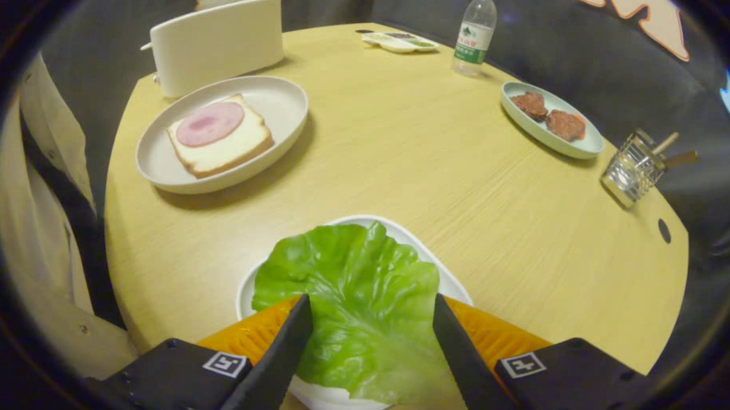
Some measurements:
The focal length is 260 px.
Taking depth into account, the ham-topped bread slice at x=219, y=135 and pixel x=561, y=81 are 28.2 in apart.
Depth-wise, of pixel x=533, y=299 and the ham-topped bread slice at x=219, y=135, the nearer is pixel x=533, y=299.
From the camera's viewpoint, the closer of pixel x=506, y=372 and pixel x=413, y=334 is pixel x=506, y=372.
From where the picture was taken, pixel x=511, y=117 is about 13.5 in away.
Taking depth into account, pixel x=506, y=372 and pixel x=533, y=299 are 6.0 in apart.
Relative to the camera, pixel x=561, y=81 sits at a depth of 17.2 in.
